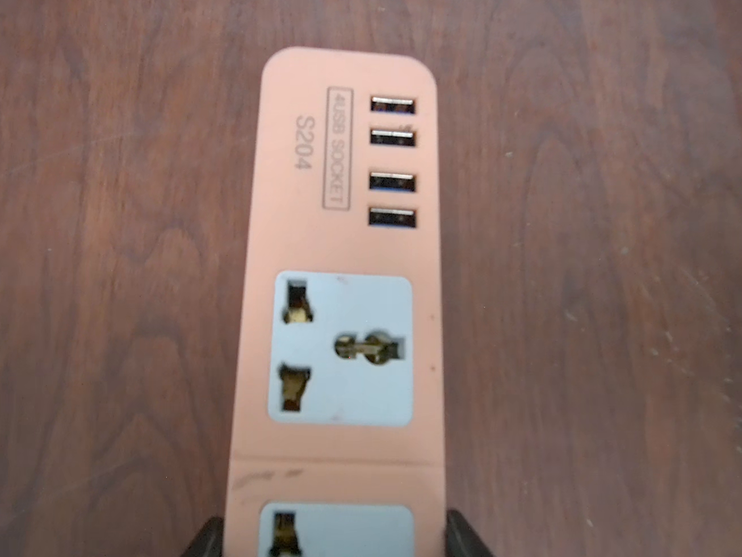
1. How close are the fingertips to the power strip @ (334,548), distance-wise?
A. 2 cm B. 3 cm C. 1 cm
C
